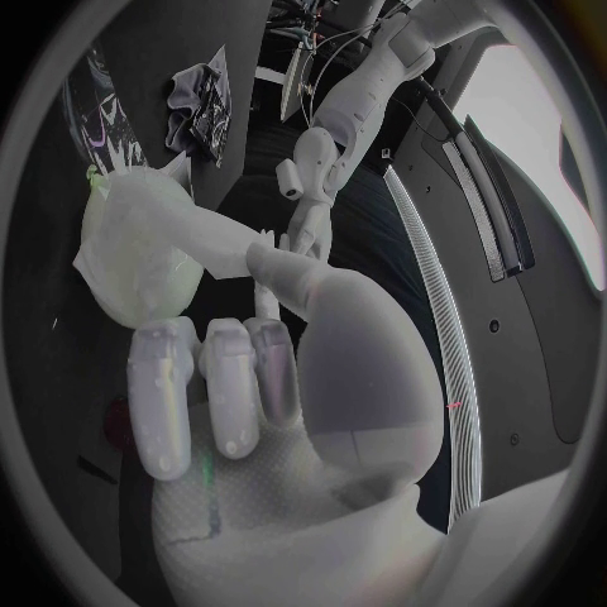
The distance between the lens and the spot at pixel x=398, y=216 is 190.9 centimeters.
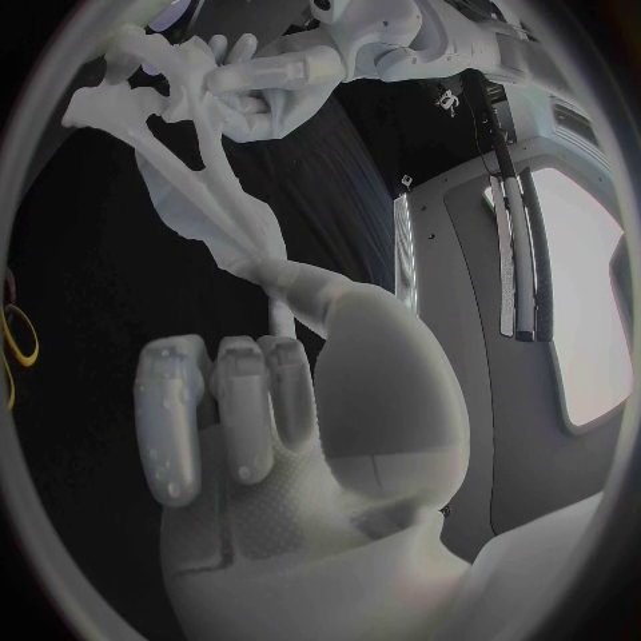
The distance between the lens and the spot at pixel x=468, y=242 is 133.6 centimeters.
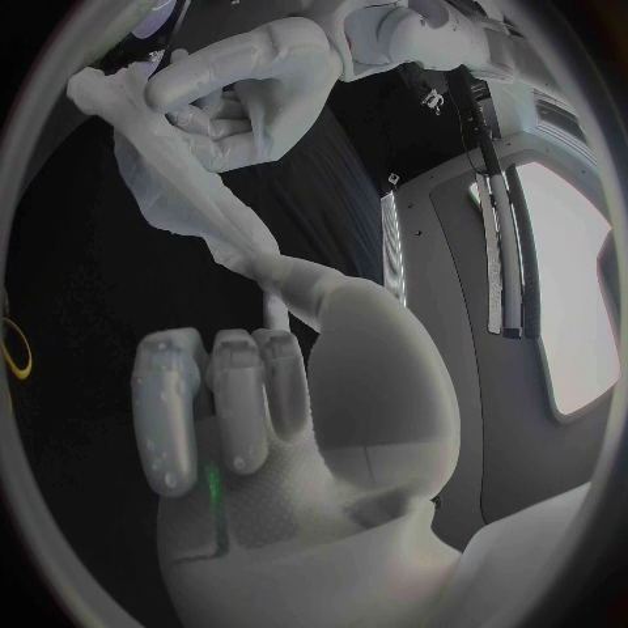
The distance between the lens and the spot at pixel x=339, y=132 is 173.9 centimeters.
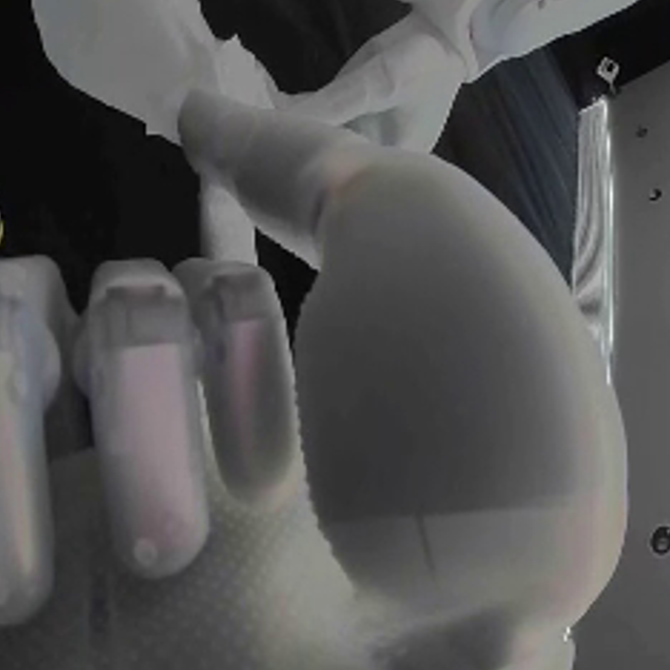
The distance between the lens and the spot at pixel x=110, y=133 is 50.3 centimeters.
